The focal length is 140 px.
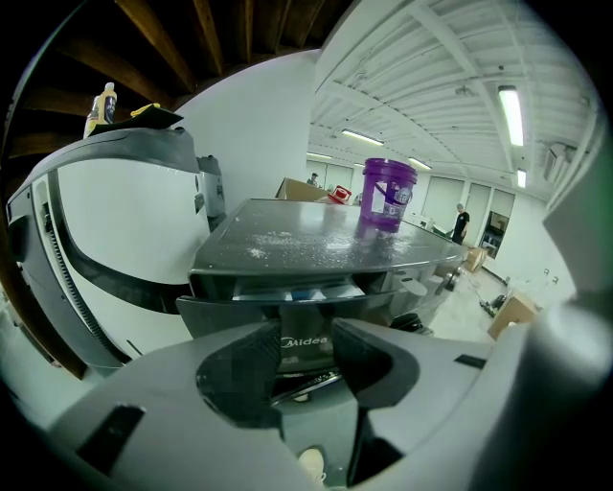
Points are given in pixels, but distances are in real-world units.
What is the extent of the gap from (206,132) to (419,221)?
227.07 inches

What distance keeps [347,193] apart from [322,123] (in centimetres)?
382.5

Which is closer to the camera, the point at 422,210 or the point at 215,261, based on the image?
the point at 215,261

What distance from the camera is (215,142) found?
3.451 feet

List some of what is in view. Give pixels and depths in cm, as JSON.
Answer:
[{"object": "drawer", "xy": [297, 289], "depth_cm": 15.7}]

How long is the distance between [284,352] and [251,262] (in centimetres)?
9.3

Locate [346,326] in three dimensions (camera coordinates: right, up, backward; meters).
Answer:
(0.026, -0.050, -0.082)

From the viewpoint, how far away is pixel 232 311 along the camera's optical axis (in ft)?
0.322

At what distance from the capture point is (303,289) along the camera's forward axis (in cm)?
15.9

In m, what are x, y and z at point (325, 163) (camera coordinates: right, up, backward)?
(0.804, 3.325, -5.254)

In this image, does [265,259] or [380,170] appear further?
[380,170]

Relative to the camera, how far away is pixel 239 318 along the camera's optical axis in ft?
0.327

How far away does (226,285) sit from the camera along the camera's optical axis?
133 mm

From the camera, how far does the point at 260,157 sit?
1.266 metres

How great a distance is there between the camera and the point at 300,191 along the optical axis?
3.768ft

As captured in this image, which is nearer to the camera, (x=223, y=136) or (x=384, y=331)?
(x=384, y=331)

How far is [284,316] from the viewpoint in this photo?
0.103m

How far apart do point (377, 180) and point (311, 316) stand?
1.362ft
